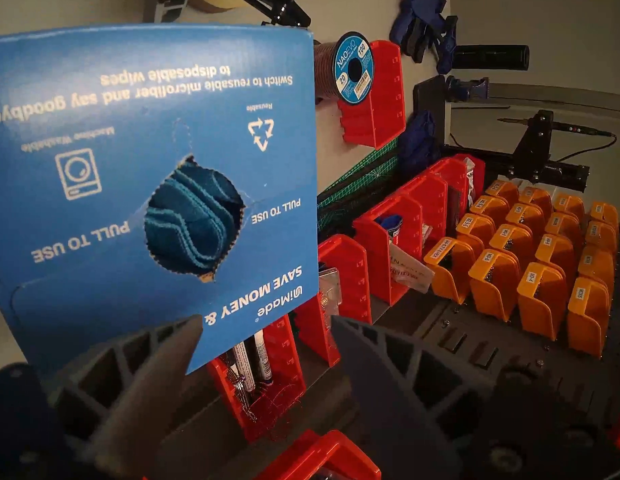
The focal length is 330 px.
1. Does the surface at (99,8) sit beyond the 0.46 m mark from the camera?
nope
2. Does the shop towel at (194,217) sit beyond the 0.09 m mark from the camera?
yep
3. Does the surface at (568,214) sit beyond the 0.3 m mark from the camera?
yep
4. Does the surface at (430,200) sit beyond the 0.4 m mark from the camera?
yep
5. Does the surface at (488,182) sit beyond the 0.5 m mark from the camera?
yep
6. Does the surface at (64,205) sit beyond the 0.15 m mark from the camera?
nope
